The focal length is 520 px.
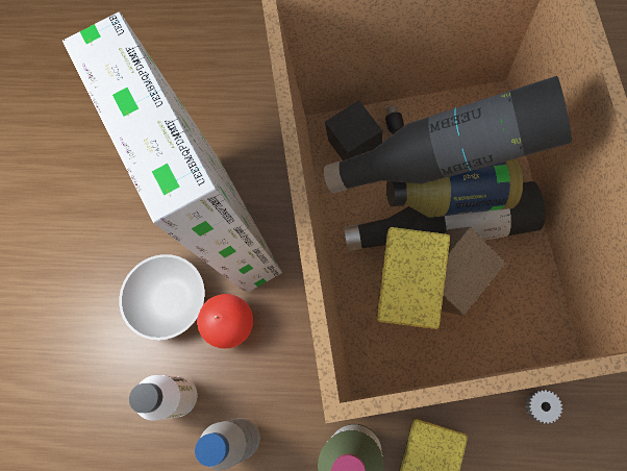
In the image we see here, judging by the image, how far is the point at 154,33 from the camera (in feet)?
2.568

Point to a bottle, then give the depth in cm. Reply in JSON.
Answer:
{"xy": [351, 463], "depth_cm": 43.6}

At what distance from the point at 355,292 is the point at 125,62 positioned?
35.5 cm

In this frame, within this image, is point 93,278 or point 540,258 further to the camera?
point 93,278

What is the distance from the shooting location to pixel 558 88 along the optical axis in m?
0.432

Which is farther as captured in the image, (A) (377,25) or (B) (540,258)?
(B) (540,258)

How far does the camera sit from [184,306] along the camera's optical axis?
65.8 cm

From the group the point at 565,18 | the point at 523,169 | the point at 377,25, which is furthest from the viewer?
the point at 523,169

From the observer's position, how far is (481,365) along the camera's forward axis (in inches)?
23.50

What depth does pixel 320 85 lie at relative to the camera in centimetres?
65.5

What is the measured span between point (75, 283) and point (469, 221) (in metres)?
0.497

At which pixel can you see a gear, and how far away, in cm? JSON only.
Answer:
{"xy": [549, 408], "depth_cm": 56.1}

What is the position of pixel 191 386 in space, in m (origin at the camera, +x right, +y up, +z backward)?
(-0.144, -0.178, -0.619)

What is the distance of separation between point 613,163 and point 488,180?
11.7cm

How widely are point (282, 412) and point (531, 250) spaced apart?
36.1 cm

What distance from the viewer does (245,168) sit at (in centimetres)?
70.7

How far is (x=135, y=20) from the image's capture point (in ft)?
2.601

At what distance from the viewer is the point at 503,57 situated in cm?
64.9

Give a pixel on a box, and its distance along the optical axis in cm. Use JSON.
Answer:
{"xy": [468, 270], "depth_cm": 53.6}

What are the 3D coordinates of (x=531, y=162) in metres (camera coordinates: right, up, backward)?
(0.276, 0.093, -0.649)
